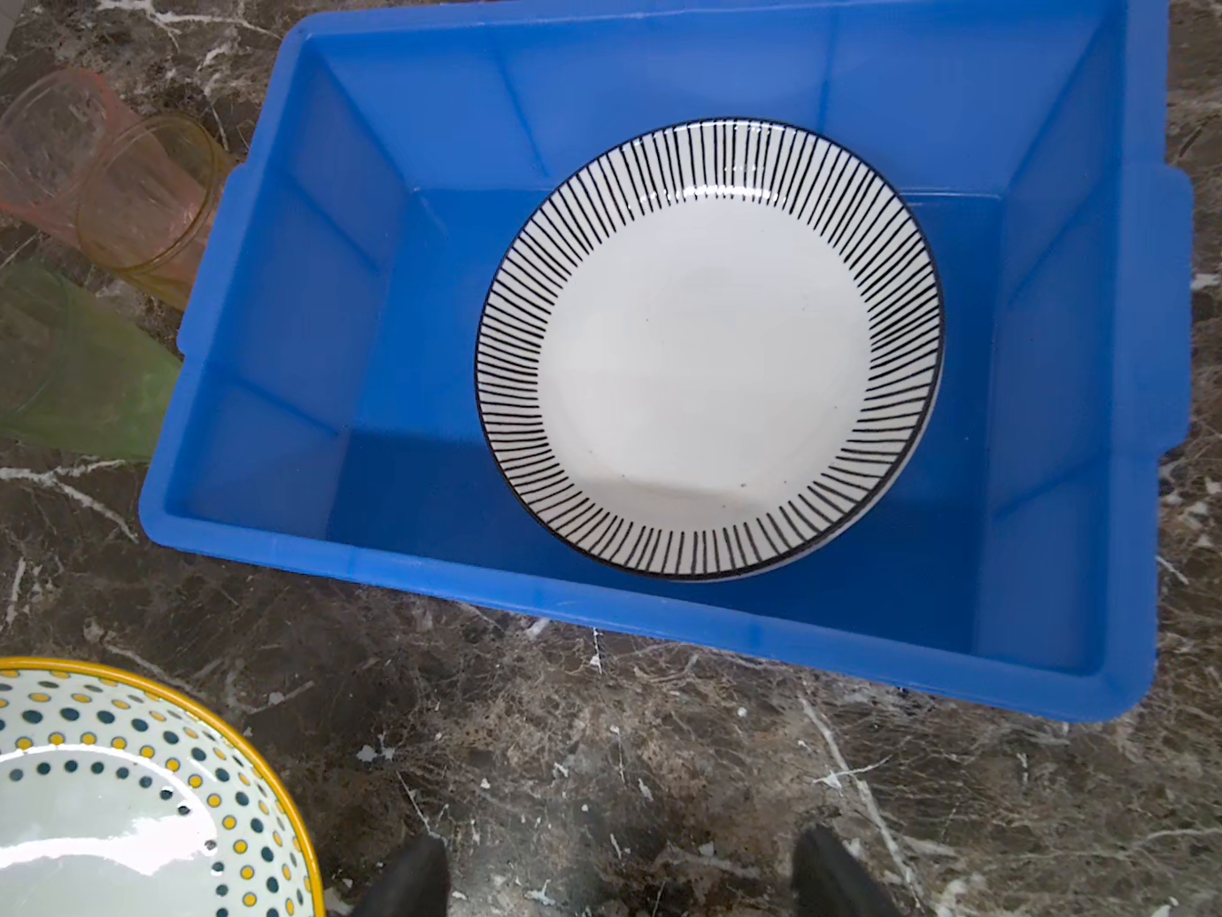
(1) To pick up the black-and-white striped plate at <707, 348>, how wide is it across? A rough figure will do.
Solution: About 20 centimeters.
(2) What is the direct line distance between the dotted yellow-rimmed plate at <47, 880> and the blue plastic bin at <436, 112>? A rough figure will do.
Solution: About 36 centimeters.
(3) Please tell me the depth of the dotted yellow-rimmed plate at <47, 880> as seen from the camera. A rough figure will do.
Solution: About 23 centimeters.
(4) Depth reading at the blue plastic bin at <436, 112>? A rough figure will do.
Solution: About 31 centimeters.
